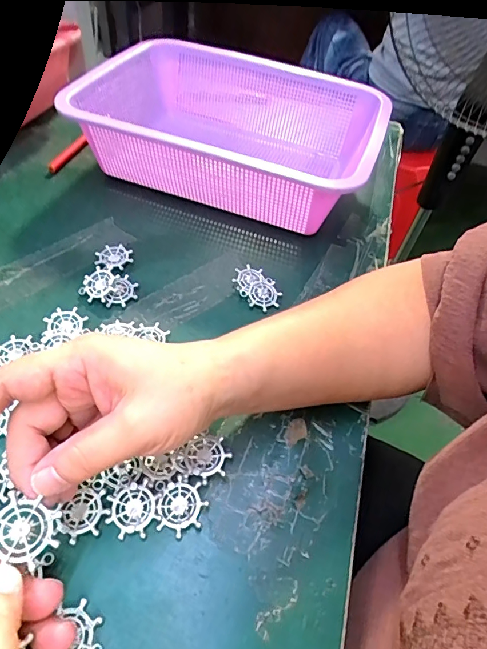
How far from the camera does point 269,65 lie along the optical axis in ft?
1.59

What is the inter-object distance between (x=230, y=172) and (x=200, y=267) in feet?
0.29

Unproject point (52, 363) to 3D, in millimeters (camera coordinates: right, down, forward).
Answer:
(-89, 18, 199)

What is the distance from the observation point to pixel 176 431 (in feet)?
0.67

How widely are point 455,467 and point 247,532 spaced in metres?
0.12

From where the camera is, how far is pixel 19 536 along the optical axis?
186 mm

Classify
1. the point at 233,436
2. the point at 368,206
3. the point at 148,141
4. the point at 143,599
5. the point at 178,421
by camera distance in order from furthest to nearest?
the point at 368,206
the point at 148,141
the point at 233,436
the point at 143,599
the point at 178,421

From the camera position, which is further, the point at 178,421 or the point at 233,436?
the point at 233,436

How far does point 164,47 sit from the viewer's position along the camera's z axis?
0.49 metres

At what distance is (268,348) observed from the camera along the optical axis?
0.801ft

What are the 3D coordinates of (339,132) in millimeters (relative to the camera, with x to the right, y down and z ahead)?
(109, -216, 481)

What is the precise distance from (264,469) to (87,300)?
196mm

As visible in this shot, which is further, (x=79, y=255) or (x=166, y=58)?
(x=166, y=58)

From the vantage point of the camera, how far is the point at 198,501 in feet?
0.83

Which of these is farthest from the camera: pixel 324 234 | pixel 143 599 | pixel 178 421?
pixel 324 234

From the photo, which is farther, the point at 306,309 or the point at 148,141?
the point at 148,141

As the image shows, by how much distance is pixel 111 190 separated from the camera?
453 mm

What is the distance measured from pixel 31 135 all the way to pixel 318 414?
466 mm

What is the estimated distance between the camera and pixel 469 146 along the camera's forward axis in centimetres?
69.8

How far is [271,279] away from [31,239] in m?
0.22

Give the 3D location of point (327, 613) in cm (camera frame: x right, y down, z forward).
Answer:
(4.5, 15.6, 23.0)

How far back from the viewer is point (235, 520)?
256 mm

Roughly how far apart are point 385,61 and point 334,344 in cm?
82.1
